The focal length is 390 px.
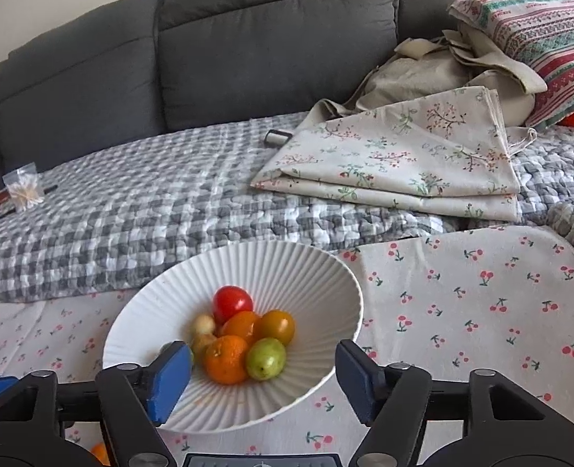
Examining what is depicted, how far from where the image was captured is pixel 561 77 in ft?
1.35

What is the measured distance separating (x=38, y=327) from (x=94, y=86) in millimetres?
734

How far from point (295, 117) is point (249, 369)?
63.9cm

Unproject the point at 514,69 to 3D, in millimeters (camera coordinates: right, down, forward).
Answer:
(313, -226, 435)

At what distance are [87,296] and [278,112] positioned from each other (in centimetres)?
57.3

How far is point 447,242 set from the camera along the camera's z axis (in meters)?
0.36

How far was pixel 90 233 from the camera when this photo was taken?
1.542 feet

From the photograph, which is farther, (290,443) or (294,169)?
(294,169)

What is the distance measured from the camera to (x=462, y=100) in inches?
18.83

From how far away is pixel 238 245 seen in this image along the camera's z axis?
0.40m

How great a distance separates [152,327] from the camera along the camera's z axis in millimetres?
337

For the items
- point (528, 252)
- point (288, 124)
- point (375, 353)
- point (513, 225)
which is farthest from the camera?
point (288, 124)

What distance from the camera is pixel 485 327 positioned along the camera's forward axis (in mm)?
278

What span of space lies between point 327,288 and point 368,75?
58.5cm

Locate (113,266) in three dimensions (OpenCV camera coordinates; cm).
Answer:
(-20.8, 3.8, 43.8)

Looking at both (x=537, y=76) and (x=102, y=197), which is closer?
(x=537, y=76)

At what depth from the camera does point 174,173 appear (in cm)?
57.8
